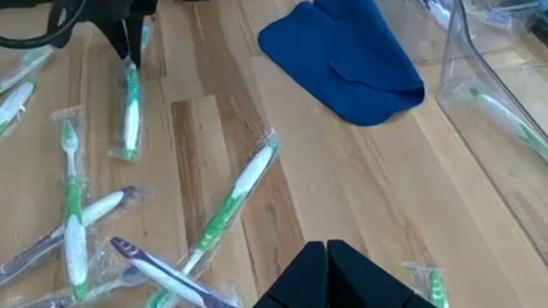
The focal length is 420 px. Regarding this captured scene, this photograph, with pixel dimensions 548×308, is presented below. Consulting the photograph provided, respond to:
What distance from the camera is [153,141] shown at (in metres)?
0.387

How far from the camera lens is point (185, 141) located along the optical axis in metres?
0.385

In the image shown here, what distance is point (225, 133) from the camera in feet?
1.277

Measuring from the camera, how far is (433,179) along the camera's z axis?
34.6 cm

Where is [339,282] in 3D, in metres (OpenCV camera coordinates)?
(0.013, 0.025, 0.081)

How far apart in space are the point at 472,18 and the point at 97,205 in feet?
1.240

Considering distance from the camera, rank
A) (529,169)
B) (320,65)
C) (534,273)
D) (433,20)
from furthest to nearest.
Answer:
(433,20), (320,65), (529,169), (534,273)

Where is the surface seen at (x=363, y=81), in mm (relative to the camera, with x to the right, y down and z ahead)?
(89, -71, 423)

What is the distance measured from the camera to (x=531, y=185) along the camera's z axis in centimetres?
33.7

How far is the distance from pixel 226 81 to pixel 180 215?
0.162 metres

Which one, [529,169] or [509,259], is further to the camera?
[529,169]

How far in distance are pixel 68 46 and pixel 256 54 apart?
0.210 meters

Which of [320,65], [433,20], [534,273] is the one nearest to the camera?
[534,273]

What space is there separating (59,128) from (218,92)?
5.94 inches

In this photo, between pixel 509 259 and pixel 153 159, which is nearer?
pixel 509 259

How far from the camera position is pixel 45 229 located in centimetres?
32.9

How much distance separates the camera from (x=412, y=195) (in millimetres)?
337

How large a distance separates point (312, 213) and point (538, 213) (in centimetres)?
17.8

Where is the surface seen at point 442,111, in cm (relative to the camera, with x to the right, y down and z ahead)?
(16.0, -4.0, 39.7)

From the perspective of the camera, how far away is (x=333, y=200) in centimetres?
33.7

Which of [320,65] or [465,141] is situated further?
[320,65]

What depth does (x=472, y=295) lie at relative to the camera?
0.918 feet

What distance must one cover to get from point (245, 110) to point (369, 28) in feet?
0.553
